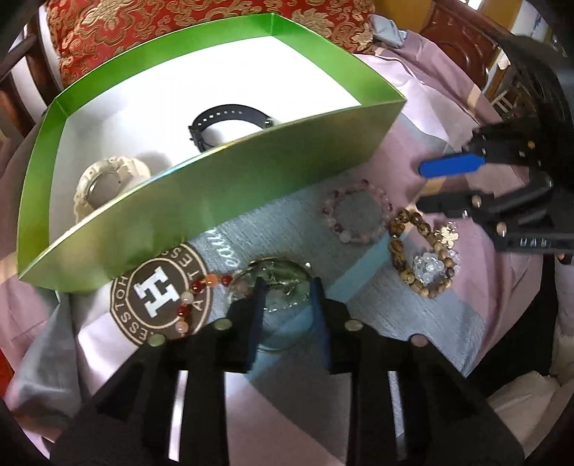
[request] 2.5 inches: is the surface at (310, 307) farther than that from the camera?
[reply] yep
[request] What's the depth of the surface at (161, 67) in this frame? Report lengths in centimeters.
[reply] Around 16.4 centimeters.
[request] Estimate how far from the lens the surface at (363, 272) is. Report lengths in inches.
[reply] Estimated at 5.5 inches.
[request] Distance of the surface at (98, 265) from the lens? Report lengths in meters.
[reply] Roughly 0.094 meters.
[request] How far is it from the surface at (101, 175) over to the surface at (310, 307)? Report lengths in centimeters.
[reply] Somewhere around 17.1 centimeters.
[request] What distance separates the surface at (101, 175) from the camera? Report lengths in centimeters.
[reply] 11.3 centimeters.
